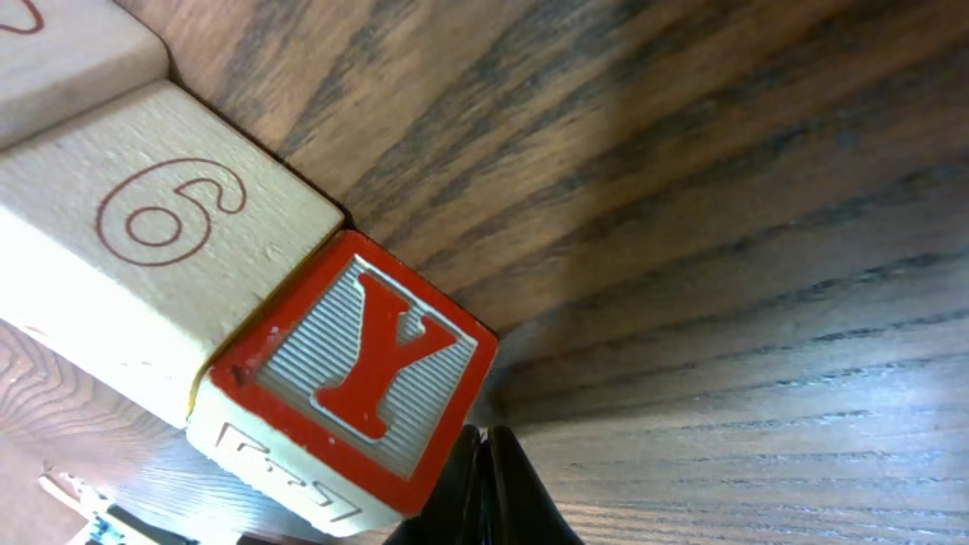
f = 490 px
**In the image seen by the wrist camera, must the arm shift upward or downward to aim at the pale block at column 162, row 224?**
up

**Quick one: depth of the pale block at column 162, row 224 (cm)? No need to be exact. Don't use digits.**
six centimetres

**Left or right: where is the pale block at column 162, row 224 relative to the jaws?**
left

